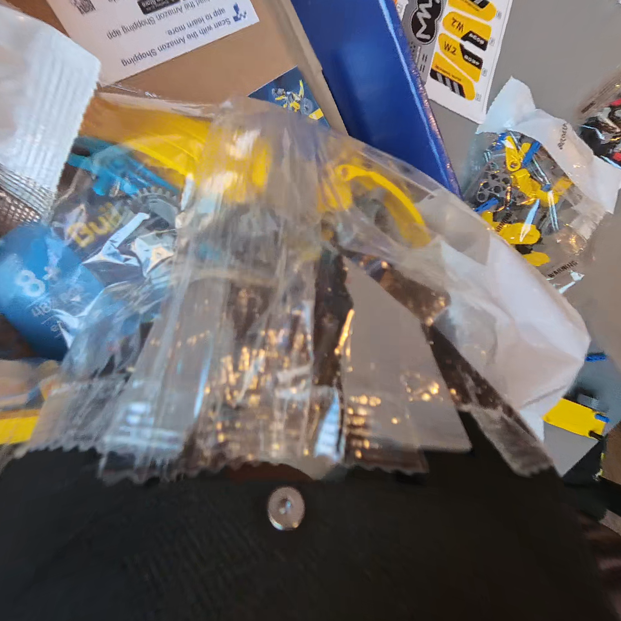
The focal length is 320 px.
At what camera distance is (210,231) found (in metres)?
0.080

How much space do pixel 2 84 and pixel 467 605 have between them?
14.4 cm

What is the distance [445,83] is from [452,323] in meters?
0.197

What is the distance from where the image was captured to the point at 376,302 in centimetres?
8.5

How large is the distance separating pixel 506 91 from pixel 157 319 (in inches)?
10.70

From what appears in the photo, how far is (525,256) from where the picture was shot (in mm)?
245

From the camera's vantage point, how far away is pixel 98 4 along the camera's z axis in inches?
4.93

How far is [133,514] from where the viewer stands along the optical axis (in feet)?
0.163

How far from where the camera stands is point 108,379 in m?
0.073

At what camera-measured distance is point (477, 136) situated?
0.727ft

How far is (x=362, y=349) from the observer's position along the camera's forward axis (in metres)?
0.074

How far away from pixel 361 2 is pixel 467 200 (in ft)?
0.436

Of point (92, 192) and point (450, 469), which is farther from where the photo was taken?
point (92, 192)

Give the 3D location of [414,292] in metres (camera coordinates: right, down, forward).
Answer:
(0.030, -0.006, 0.093)

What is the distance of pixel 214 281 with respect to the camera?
0.074m

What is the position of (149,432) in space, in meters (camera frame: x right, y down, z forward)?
(-0.033, 0.024, 0.064)

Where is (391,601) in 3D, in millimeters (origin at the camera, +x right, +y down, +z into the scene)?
(10, 37, 45)

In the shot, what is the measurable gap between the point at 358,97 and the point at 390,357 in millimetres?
151

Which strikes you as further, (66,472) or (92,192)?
(92,192)

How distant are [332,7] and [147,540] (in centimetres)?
20.2
